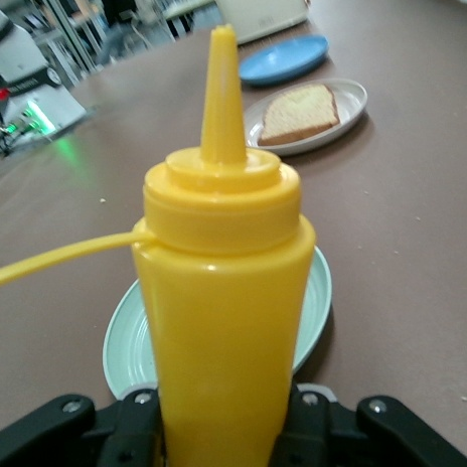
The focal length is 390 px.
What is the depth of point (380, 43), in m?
0.749
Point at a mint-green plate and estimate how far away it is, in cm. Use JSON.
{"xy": [129, 360], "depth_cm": 31.8}
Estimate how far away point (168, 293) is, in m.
0.080
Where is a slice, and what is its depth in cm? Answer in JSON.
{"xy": [303, 112], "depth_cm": 56.2}
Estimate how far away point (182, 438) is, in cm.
10.4
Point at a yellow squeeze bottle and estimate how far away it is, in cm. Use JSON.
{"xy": [222, 263], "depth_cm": 7.7}
